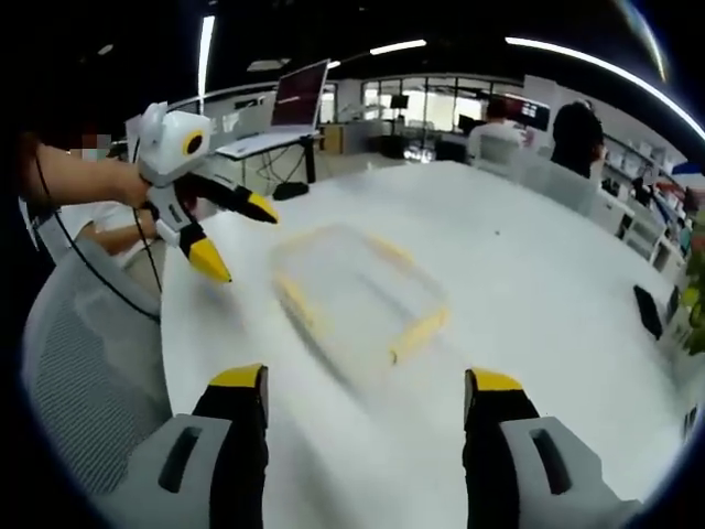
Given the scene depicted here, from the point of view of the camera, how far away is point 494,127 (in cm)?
156.8

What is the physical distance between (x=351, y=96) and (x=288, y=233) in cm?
589.1

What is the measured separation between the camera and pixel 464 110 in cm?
408.6

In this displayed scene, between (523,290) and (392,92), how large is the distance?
19.454 ft

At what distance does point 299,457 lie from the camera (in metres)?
0.135

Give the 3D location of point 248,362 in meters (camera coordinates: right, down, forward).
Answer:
(-0.116, 0.096, 0.205)

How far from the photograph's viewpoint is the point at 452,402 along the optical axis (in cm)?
17.2

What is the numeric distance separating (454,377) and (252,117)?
628.1 centimetres

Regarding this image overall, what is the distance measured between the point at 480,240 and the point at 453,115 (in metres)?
5.512

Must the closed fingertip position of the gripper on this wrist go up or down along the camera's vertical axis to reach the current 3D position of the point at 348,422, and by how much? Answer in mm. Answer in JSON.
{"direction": "down", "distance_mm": 72}

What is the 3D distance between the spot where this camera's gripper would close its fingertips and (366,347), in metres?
0.100

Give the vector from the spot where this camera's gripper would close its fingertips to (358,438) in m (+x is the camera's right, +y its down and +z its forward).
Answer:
(-0.014, 0.081, 0.024)

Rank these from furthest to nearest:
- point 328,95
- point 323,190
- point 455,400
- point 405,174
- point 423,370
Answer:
point 328,95 → point 405,174 → point 323,190 → point 423,370 → point 455,400

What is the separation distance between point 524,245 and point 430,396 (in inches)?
14.57

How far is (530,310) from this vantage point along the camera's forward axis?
0.252 meters

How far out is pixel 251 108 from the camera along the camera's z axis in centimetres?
425.8

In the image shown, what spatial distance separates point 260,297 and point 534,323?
358 mm

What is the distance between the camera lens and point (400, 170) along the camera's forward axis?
2.575 feet

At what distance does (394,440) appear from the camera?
0.149 m

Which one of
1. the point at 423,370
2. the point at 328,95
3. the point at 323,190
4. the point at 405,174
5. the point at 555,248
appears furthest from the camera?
the point at 328,95

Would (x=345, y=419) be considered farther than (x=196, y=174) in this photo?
No

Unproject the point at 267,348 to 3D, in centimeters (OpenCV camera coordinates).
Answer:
(-9.9, 8.4, 22.0)

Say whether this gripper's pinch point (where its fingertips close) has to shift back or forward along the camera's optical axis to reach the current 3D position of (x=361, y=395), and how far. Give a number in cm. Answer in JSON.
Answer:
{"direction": "forward", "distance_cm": 5.7}

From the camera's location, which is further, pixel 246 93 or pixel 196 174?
pixel 246 93

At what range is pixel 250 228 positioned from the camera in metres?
0.434

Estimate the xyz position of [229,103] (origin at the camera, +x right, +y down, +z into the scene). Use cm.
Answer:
(-324.4, -406.1, 395.3)

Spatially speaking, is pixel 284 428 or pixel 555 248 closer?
pixel 284 428
